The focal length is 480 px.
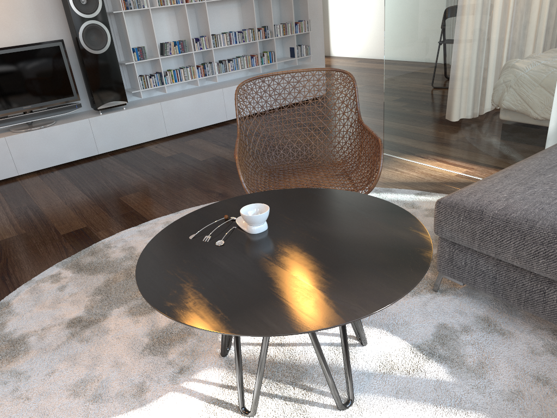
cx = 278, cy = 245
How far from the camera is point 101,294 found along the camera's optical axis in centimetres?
214

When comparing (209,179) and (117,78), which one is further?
(117,78)

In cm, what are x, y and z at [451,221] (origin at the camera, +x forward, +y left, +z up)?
(171, -62, 9)

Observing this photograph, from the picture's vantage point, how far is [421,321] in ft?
5.75

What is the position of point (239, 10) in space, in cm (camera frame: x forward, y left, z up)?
(479, 39, 234)

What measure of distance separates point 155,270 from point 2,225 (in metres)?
2.13

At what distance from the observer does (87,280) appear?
2260 mm

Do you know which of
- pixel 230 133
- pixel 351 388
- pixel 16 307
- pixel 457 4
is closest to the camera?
pixel 351 388

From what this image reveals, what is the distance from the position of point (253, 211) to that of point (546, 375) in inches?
40.6

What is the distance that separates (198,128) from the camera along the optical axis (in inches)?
183

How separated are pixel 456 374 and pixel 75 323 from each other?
1.46 metres

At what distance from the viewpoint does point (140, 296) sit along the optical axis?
6.87 ft

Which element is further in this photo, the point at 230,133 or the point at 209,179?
the point at 230,133

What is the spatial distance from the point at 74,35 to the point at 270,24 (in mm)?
1953

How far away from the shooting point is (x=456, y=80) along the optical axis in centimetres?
278

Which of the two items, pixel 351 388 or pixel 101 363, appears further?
pixel 101 363

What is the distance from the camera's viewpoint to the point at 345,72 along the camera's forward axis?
8.60 feet

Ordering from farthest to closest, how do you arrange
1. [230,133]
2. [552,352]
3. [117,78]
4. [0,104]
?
[230,133], [117,78], [0,104], [552,352]

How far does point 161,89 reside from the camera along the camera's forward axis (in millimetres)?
4458

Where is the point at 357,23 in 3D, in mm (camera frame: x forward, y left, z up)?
(7465, -1228, 3444)

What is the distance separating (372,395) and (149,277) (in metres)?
0.75

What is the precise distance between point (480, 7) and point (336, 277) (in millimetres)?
2077

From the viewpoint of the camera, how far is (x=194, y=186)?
325cm
